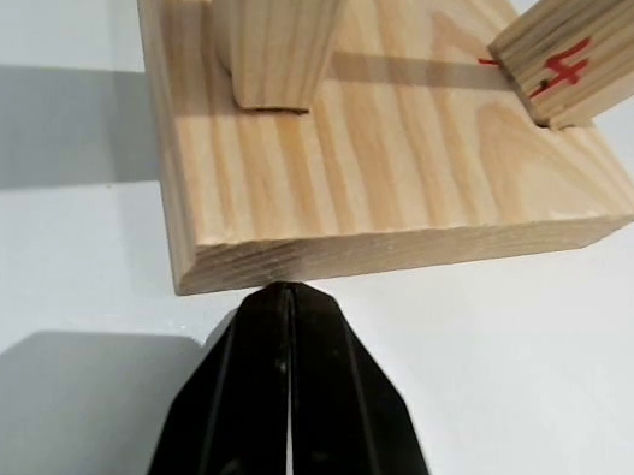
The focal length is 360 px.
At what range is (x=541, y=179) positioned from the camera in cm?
12.5

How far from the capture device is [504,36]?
0.469 feet

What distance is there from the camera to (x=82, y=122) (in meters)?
0.106

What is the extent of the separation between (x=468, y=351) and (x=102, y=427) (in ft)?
0.348

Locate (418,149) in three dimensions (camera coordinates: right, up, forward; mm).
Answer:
(28, 25, 109)

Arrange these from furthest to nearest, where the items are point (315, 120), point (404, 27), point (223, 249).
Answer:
point (404, 27) → point (315, 120) → point (223, 249)

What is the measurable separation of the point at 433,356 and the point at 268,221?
70 mm

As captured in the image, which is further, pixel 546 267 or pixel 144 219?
pixel 546 267

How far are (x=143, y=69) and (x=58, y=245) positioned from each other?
65 mm

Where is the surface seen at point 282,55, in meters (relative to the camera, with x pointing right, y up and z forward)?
(-0.008, 0.039, 0.082)

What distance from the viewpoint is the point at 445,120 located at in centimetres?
12.1

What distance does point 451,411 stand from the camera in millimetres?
106

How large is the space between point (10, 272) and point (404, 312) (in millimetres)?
110

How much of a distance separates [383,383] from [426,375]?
53 mm

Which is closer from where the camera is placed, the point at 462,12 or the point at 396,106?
the point at 396,106

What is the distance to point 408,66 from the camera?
12.6 centimetres

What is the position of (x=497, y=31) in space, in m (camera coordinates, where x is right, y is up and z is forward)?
(0.070, 0.080, 0.157)

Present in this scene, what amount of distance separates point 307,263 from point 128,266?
4.8 cm

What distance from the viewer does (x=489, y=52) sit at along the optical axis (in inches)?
5.83

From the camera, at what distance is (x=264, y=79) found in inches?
3.40

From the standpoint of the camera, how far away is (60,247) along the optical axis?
89 millimetres

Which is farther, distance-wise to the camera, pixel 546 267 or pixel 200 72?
pixel 546 267

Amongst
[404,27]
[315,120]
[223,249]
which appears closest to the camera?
[223,249]
